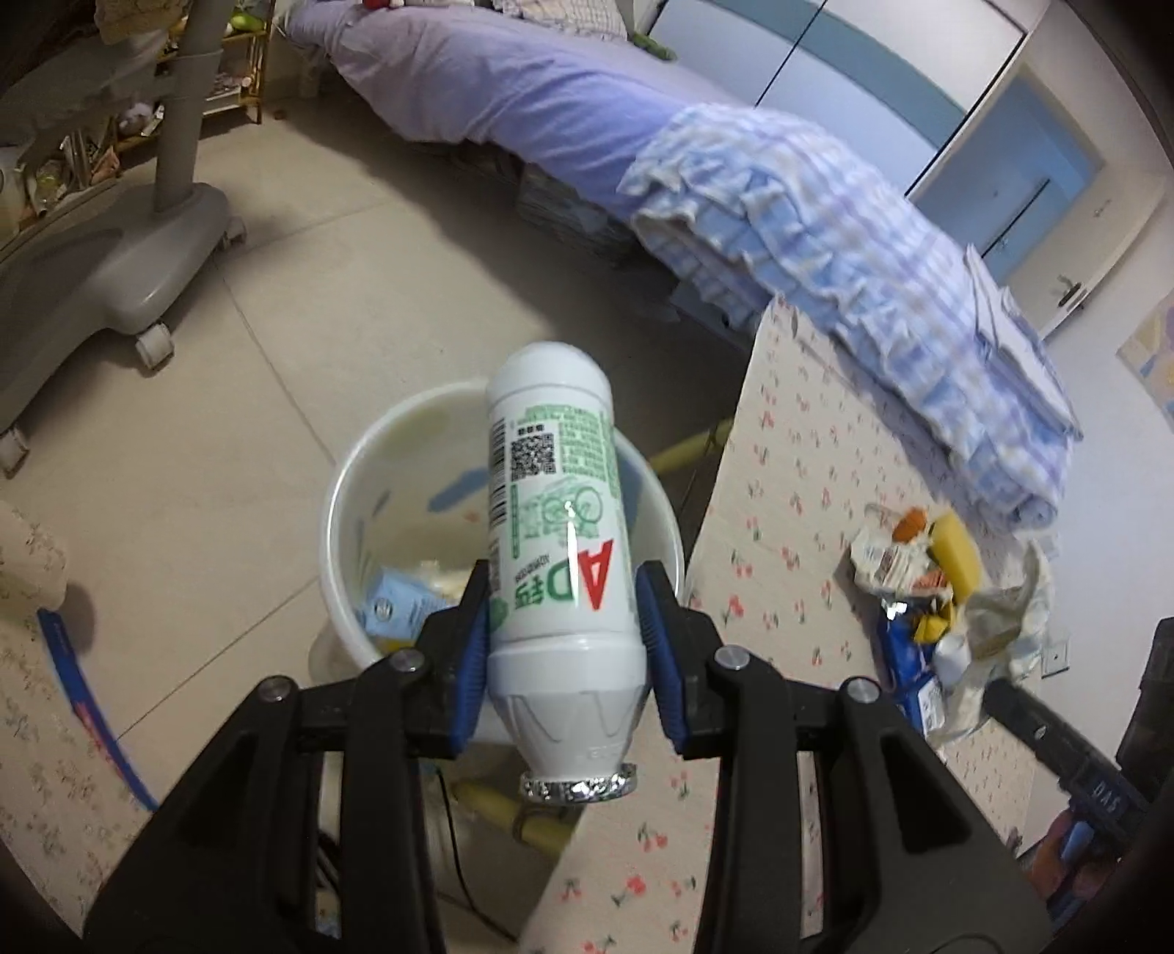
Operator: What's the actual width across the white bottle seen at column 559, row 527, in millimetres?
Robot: approximately 31 mm
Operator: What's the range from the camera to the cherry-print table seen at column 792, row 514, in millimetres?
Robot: approximately 280 mm
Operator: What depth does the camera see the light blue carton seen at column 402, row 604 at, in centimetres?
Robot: approximately 22.8 cm
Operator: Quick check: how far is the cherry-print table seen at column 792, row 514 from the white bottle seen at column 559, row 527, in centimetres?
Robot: approximately 24.4 cm
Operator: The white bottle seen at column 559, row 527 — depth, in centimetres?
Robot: approximately 9.3 cm
